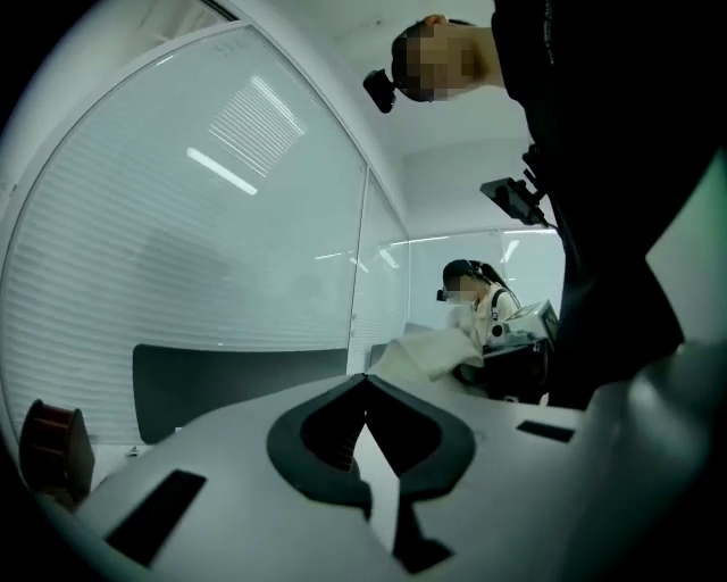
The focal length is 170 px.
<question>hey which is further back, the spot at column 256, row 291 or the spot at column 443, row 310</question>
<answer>spot at column 443, row 310</answer>
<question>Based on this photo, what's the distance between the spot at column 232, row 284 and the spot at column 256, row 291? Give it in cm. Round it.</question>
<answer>8</answer>
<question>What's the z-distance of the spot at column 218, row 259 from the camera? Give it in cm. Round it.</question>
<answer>39</answer>
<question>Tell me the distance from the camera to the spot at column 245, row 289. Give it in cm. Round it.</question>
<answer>47</answer>
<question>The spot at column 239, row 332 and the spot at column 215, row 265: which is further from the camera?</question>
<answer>spot at column 239, row 332</answer>
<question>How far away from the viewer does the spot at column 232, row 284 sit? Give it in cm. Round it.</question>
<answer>43</answer>
